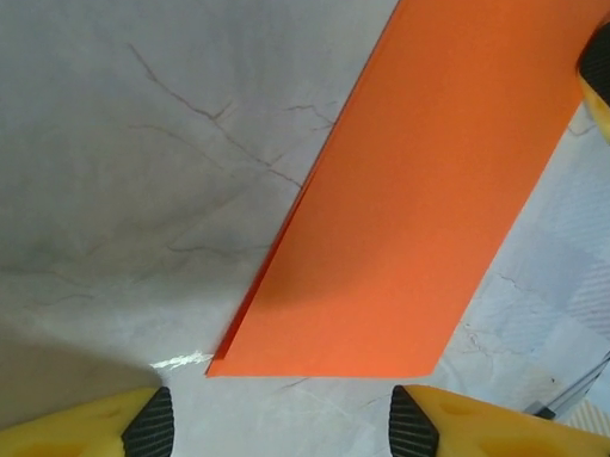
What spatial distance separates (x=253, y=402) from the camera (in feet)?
0.373

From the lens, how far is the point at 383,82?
89 mm

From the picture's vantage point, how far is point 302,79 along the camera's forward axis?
7.6 centimetres

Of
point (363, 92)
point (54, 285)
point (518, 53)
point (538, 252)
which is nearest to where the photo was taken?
point (54, 285)

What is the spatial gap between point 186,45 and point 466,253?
11.8cm

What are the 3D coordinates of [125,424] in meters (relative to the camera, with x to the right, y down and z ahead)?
(-0.028, 0.031, 0.071)

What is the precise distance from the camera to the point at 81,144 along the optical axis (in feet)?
0.188

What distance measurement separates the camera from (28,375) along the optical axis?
68 millimetres

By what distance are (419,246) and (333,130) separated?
0.056 m

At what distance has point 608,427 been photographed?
0.625 m

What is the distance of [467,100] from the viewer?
110 millimetres

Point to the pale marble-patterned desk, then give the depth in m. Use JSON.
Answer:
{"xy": [79, 123], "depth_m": 0.056}

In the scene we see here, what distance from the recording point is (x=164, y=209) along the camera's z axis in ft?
0.230

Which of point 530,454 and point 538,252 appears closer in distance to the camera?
point 530,454

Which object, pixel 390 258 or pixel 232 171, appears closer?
pixel 232 171

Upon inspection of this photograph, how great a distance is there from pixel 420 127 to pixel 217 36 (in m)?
0.055

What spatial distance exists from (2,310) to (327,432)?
11.7 cm

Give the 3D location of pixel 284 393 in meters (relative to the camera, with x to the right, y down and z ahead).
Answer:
(-0.005, 0.043, 0.121)
